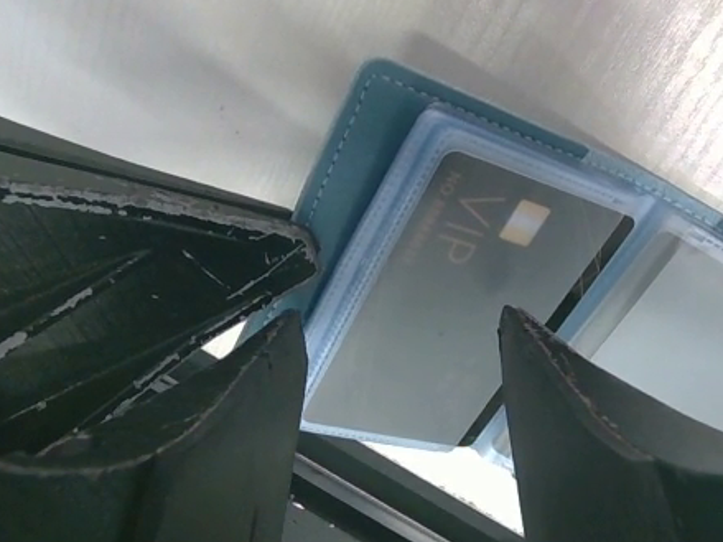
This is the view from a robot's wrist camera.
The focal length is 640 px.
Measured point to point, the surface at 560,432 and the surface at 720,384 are 10.1cm apart.
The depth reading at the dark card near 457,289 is 15.2cm.
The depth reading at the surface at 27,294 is 12.1cm.
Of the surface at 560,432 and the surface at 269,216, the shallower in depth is the surface at 560,432.
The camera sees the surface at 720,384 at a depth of 16.4cm.
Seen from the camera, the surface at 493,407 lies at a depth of 17.7cm.
